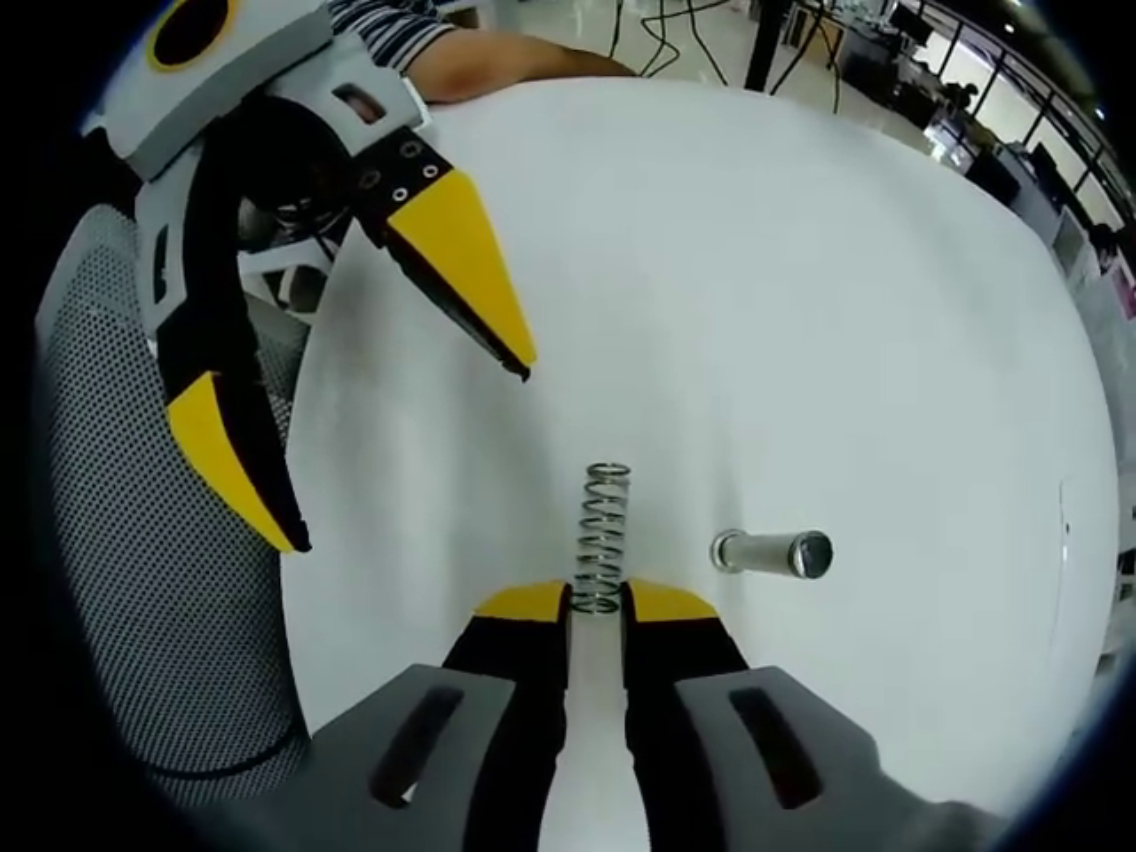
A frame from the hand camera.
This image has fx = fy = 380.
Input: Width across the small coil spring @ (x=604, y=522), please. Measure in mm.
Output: 15 mm wide.
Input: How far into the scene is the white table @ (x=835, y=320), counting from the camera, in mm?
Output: Maybe 155 mm.
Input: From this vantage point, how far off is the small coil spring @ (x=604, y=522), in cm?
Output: 12.3 cm from the camera.
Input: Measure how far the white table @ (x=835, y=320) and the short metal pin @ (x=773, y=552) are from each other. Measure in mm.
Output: It's about 138 mm.
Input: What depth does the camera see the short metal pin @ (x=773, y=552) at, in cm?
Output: Maybe 8.2 cm.
